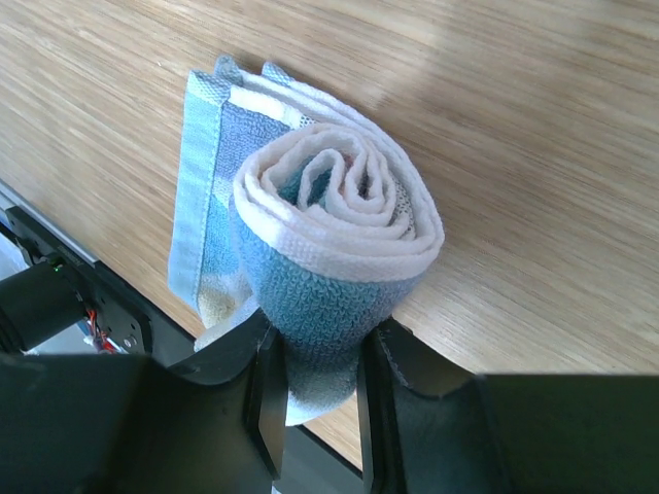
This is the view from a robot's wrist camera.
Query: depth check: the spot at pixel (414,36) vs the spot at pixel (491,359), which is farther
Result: The spot at pixel (491,359) is further.
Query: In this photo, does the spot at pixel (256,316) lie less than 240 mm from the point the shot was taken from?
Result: yep
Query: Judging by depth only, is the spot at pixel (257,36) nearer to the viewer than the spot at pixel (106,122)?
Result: yep
